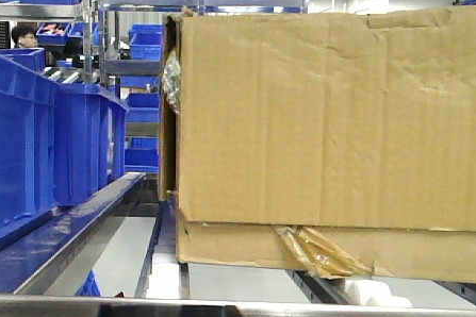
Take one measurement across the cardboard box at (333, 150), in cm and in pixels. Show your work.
True size ≈ 17.7 cm
Endpoints: (333, 14), (333, 257)
Apparent size = 257 - 14 = 243 px
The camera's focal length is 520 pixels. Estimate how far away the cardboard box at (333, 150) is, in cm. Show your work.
Distance from the camera = focal length · true size / apparent size = 520 · 17.7 / 243 = 37.9 cm
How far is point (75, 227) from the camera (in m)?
0.537
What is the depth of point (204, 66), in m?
0.395
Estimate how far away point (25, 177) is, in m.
0.567
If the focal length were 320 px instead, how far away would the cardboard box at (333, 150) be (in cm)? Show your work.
Distance from the camera = focal length · true size / apparent size = 320 · 17.7 / 243 = 23.3 cm
